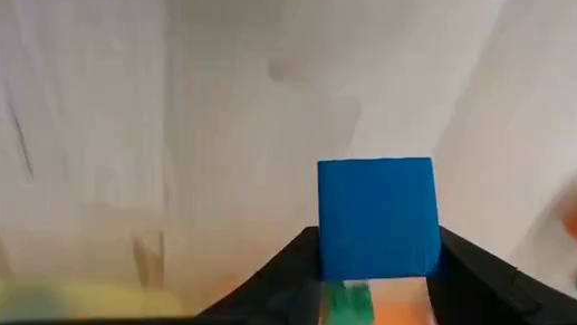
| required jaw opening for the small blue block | 1.1 inches |
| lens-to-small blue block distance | 3.4 inches |
